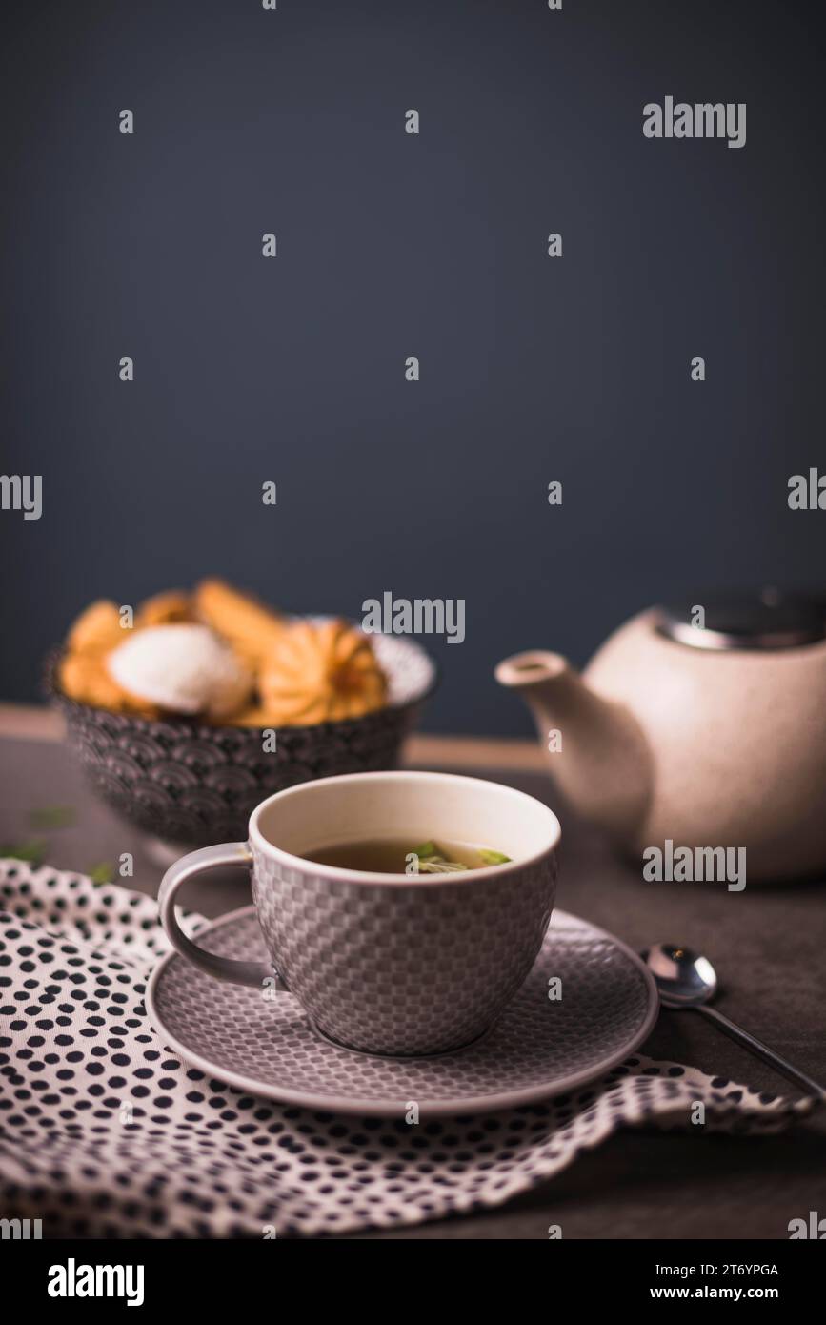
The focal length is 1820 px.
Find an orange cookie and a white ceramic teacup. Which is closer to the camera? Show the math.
Orange cookie: pixel (320, 675), depth ≈ 72.0 cm
White ceramic teacup: pixel (390, 920), depth ≈ 52.7 cm
Compare the depths: 52.7 < 72.0
Answer: white ceramic teacup
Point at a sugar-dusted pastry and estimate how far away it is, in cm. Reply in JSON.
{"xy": [182, 671], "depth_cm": 71.6}
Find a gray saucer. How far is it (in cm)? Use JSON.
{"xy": [392, 1086], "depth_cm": 53.6}
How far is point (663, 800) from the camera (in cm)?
71.7
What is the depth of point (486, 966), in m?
0.540
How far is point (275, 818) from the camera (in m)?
0.577
